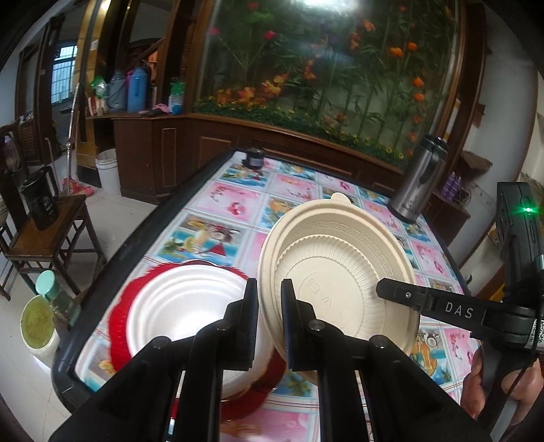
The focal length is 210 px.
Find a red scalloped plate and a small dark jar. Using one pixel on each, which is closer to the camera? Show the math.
Red scalloped plate: pixel (119, 326), depth ≈ 16.8 cm
Small dark jar: pixel (253, 158), depth ≈ 60.5 cm
Compare the depths: 16.8 < 60.5
Answer: red scalloped plate
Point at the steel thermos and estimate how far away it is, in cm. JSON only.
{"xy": [415, 180], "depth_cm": 53.0}
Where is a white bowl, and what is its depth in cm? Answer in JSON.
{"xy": [184, 306], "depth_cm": 20.1}
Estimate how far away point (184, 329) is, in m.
0.190
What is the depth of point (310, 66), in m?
0.991
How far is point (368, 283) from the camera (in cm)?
17.5
